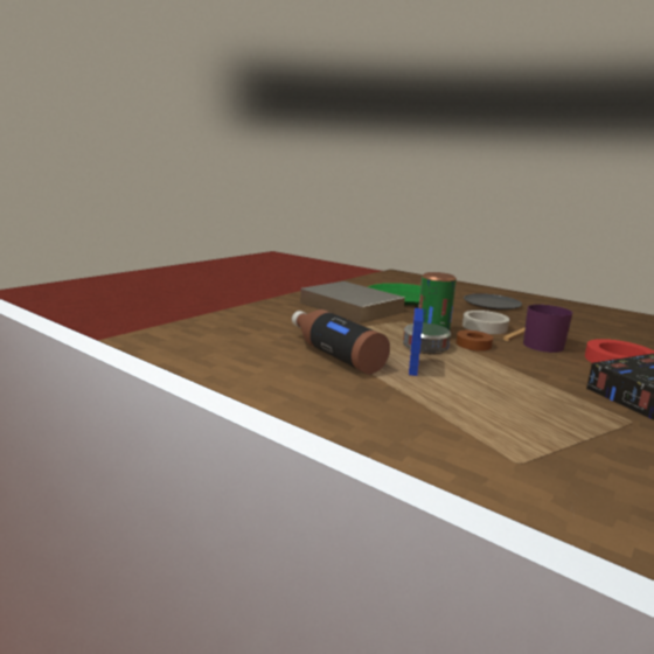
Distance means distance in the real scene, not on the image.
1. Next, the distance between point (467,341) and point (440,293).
approx. 10.3 cm
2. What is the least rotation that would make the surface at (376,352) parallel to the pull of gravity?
approx. 0 degrees
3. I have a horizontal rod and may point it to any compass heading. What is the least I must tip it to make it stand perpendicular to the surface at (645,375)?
approx. 90 degrees
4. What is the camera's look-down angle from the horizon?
approx. 17 degrees
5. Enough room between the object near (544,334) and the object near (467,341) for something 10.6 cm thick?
nope
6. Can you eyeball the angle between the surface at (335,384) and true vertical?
approx. 90 degrees
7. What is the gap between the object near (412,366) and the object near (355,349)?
approx. 3.3 cm
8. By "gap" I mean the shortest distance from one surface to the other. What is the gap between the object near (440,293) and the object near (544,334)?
approx. 13.9 cm
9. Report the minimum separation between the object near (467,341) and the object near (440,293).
approx. 2.0 cm
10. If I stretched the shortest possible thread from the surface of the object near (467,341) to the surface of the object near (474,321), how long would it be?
approx. 5.8 cm
